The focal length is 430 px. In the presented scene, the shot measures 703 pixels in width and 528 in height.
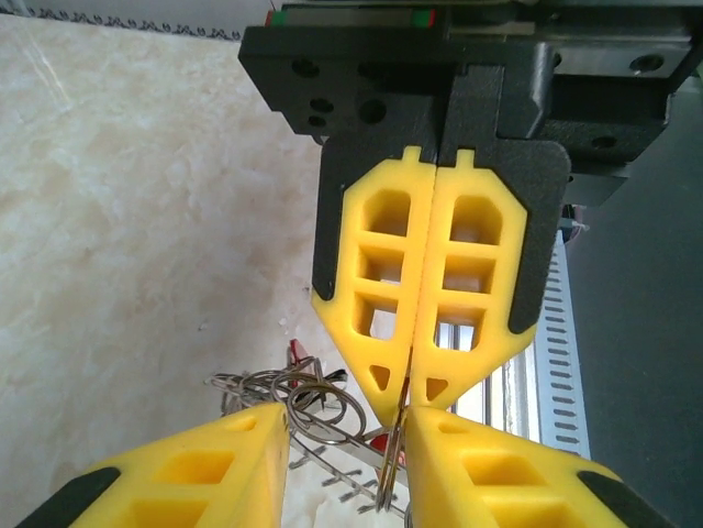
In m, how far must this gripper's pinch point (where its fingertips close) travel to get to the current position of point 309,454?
0.253

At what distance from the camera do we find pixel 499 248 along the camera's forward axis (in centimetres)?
9.1

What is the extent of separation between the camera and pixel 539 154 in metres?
0.087

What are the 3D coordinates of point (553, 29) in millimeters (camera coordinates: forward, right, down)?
(93, 46, -52)

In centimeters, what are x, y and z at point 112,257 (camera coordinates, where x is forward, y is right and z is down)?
(43.7, -23.6, -1.0)

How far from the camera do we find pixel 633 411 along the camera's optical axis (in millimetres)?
369

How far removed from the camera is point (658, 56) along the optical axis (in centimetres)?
9.3

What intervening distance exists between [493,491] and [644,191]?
0.561 meters

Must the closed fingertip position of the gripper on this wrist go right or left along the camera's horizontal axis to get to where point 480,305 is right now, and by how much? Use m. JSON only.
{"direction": "right", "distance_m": 0.029}

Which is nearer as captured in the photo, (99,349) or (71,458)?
(71,458)

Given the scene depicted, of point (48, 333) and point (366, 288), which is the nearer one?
point (366, 288)

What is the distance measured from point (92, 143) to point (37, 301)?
0.700 ft

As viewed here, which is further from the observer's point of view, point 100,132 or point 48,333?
point 100,132

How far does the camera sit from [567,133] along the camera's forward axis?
0.112 meters

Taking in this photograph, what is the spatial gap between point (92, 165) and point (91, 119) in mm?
83

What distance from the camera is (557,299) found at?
1.392ft

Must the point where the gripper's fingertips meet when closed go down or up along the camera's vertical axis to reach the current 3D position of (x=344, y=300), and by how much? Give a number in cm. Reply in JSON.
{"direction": "up", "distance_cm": 2.7}

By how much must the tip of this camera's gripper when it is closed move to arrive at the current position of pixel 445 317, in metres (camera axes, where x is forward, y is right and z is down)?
(0.009, 0.023, -0.022)

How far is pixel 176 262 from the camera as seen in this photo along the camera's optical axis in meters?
0.436

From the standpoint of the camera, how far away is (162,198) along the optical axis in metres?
0.478

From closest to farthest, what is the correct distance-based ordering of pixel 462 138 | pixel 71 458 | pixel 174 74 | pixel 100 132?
pixel 462 138, pixel 71 458, pixel 100 132, pixel 174 74

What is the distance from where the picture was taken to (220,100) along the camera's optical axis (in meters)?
0.564

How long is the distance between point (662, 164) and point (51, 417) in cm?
70.1

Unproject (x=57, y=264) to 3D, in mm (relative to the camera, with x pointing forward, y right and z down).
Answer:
(432, -289, -3)

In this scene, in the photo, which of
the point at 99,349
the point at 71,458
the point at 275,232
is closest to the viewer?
the point at 71,458

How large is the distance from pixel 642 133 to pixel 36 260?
506 mm

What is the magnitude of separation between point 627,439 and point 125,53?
0.756 meters
